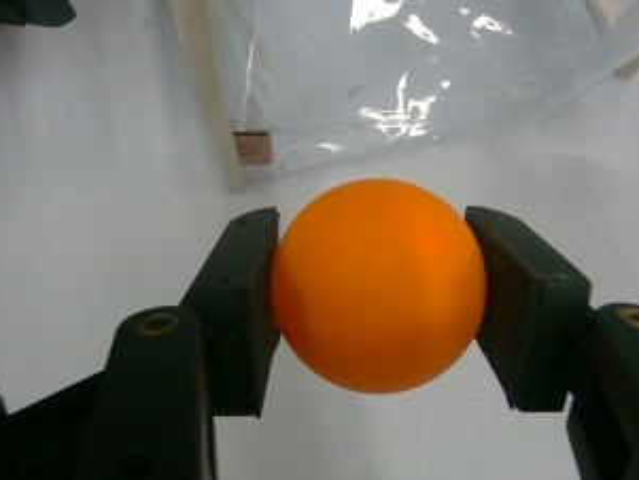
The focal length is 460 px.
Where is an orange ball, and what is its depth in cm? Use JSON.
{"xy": [378, 285], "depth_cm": 8.3}
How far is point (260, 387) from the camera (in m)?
0.08
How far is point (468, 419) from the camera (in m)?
0.25
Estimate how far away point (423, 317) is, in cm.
8.3
